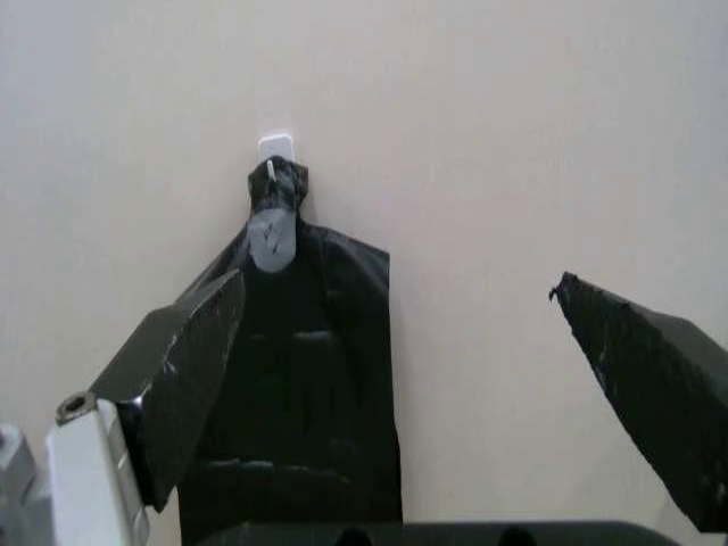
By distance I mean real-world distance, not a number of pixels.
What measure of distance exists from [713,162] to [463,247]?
0.977 ft

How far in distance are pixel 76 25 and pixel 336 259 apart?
43.4cm

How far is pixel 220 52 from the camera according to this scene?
48.6 centimetres

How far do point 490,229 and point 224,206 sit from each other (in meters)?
0.360

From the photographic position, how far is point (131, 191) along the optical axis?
0.526m

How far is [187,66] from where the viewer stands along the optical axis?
1.620ft

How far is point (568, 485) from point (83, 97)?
30.96 inches

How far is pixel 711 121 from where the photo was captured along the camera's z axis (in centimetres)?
42.8

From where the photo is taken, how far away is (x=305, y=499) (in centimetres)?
49.3

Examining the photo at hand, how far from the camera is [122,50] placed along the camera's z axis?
50.0 cm

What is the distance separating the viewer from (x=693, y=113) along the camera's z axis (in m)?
0.429

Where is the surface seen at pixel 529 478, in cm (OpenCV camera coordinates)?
(23.5, 21.3, 50.7)

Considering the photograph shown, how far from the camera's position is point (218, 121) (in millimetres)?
499

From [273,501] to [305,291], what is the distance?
0.735ft

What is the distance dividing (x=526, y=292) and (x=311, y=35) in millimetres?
372

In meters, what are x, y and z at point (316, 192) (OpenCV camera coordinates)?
(-0.058, -0.081, 0.496)

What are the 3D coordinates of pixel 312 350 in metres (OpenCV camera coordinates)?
(-0.060, 0.073, 0.469)

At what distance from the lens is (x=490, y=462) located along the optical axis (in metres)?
0.511
